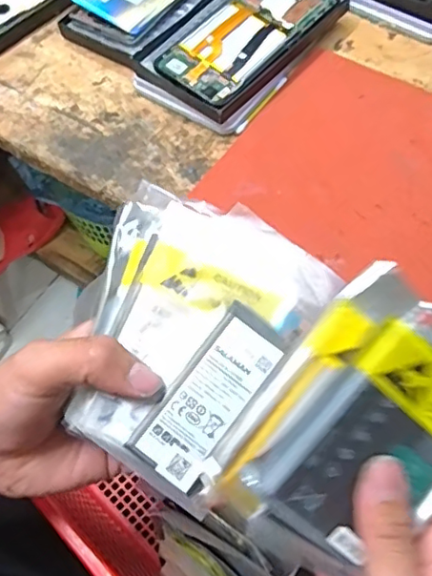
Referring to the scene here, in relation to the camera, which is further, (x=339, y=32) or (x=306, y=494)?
(x=339, y=32)

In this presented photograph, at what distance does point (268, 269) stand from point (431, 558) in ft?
0.491

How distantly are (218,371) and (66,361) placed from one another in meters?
0.070

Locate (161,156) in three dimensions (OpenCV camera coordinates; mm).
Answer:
(-43, -103, 462)

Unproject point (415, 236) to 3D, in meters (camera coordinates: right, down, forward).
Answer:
(0.139, -0.035, 0.403)

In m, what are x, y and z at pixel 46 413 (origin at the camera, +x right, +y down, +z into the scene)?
(-0.080, 0.060, 0.274)

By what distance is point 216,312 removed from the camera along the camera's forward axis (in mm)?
279

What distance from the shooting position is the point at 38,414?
271 mm

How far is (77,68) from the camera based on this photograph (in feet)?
1.679

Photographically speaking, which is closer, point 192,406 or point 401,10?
point 192,406

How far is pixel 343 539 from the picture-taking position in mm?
251

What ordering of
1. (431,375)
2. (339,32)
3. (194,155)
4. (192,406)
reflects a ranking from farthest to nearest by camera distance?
(339,32), (194,155), (192,406), (431,375)

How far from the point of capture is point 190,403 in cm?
27.2

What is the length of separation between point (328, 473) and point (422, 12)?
408mm

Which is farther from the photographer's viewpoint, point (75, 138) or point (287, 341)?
point (75, 138)

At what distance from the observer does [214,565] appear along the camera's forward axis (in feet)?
1.078

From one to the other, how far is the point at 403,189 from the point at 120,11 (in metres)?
0.289

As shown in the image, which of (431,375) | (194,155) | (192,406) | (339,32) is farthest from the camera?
(339,32)

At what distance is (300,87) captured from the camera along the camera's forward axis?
474mm

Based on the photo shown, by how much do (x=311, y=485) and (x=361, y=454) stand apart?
2.6cm

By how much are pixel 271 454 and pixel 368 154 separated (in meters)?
0.272

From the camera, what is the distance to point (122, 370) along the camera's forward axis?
0.859ft

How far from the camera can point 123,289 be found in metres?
0.292
